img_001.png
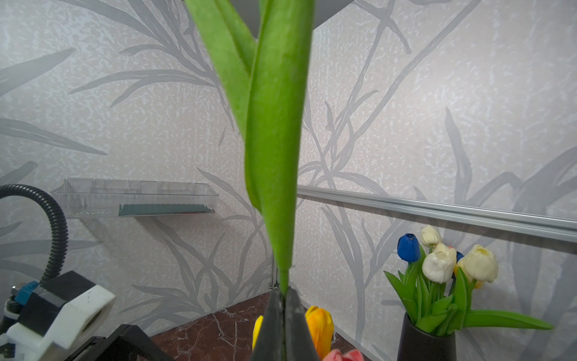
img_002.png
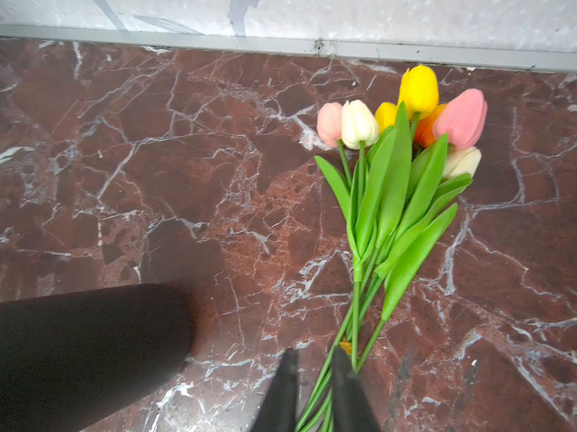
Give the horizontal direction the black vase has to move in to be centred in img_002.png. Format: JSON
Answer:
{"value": "right"}
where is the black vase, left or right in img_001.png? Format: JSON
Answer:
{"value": "right"}
